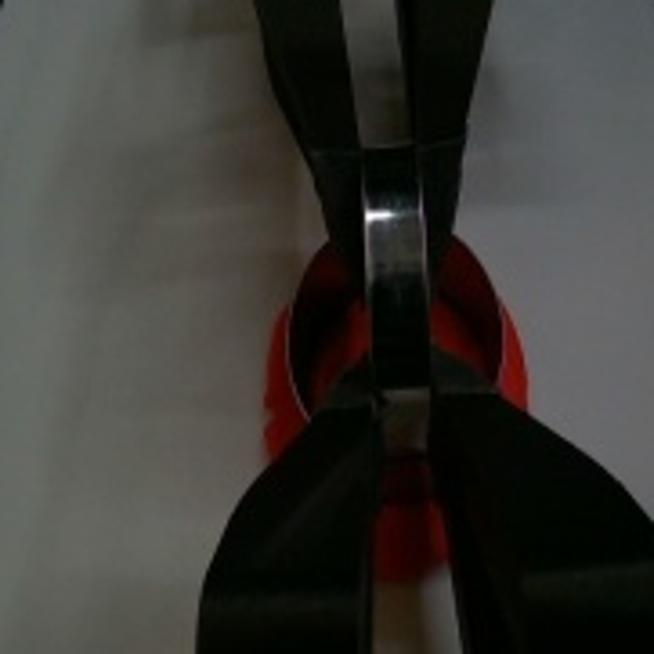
Q1. Let me check the distance from point (276, 529) to point (59, 464). [centimeters] Just the number.
A1. 10.9

Q2. Let me check the distance from point (594, 110) to point (565, 146). [centimeters] Just the number.
A2. 1.5

Q3. Let me check the distance from point (135, 453) to point (37, 449). [centimeters] Just the number.
A3. 2.9

